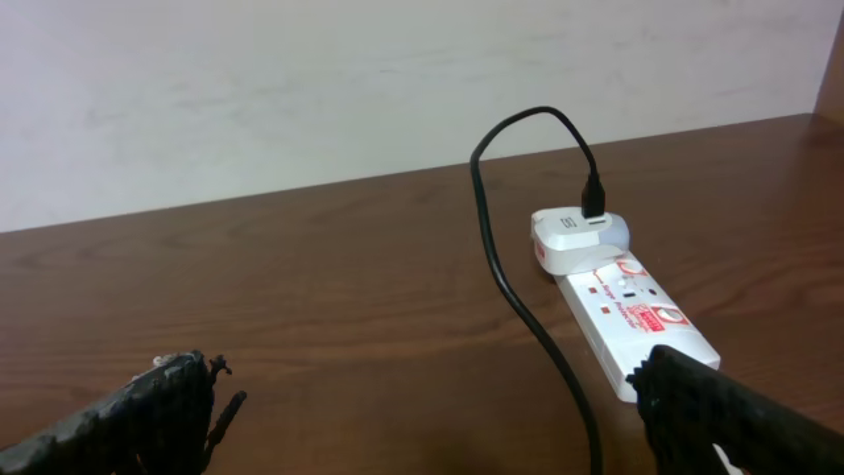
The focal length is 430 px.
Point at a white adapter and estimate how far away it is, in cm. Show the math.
Pixel: (578, 243)
Endpoints: (534, 241), (628, 241)
Size in the image = 628 − 534 = 94 px
True size ≈ 7.1 cm
Depth = focal length × true size ÷ size in the image = 430 × 7.1 ÷ 94 = 32.5 cm
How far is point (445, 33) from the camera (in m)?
0.53
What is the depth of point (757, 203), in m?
0.43
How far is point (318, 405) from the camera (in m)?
0.30
